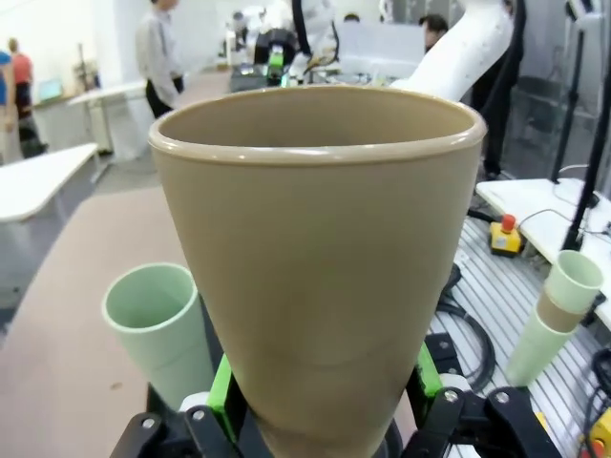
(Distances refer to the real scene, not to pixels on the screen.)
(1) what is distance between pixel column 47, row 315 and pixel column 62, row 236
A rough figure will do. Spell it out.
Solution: twenty-six centimetres
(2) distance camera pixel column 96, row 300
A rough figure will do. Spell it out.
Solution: forty-nine centimetres
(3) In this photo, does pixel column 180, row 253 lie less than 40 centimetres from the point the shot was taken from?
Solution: no
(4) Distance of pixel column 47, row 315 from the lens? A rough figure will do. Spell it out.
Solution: forty-five centimetres
